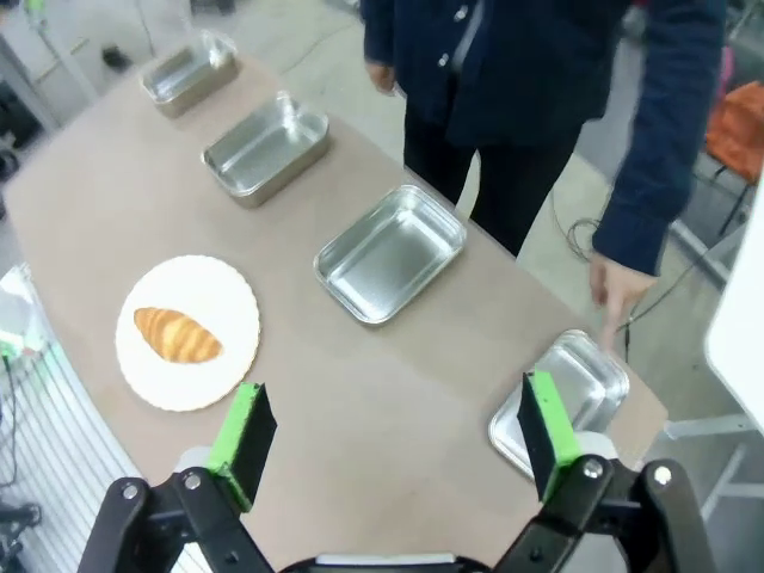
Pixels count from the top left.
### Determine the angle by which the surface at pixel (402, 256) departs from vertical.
roughly 88 degrees

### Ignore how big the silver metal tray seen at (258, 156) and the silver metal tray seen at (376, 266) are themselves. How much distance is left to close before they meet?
roughly 12.6 cm

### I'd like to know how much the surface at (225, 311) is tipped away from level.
roughly 7 degrees

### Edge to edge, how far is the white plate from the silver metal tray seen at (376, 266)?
roughly 9.0 cm

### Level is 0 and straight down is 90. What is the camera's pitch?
roughly 70 degrees

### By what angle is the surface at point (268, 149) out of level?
roughly 2 degrees

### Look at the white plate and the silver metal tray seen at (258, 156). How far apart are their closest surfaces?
roughly 8.5 cm

